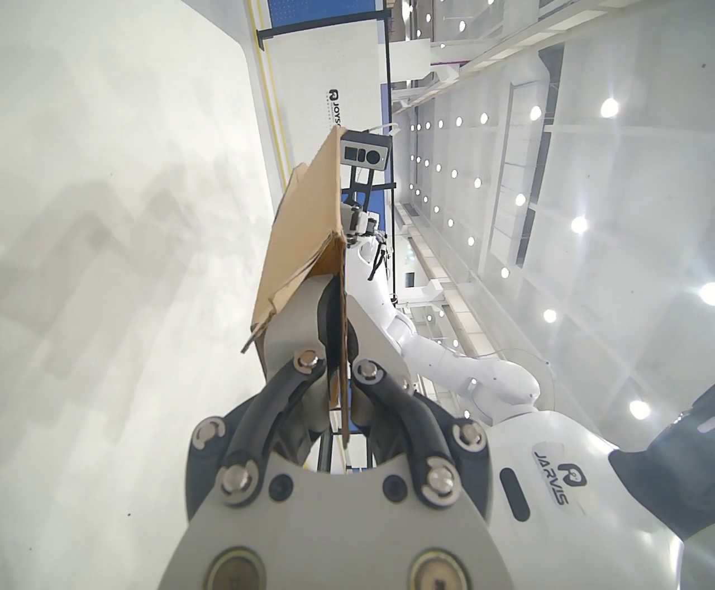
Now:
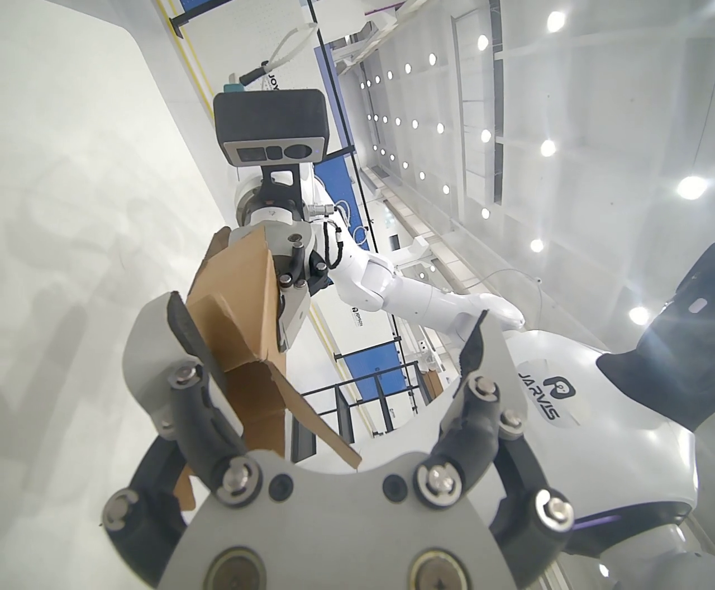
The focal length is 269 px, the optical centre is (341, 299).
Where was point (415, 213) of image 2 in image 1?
[436, 256]
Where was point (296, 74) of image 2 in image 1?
[357, 105]
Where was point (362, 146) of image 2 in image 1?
[399, 182]
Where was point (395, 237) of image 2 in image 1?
[412, 274]
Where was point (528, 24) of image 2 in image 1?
[582, 106]
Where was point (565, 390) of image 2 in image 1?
[577, 478]
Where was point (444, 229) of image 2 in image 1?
[461, 279]
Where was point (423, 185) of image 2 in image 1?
[449, 232]
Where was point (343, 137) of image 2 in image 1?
[386, 172]
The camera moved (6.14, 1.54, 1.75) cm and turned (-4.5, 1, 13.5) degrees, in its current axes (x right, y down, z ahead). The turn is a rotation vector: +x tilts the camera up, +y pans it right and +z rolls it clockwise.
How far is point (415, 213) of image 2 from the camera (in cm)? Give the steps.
Same point in image 1: (436, 256)
Lens distortion: small
Corrected for the turn = (436, 256) rotated by (4.5, -1, -13.5) degrees = (417, 214)
Shift in x = 417 - 415 = 2 px, too small to triangulate
Depth by eye ≈ 675.2 cm
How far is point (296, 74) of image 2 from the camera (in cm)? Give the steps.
Same point in image 1: (357, 105)
Lens distortion: too large to triangulate
Depth by eye ≈ 229.1 cm
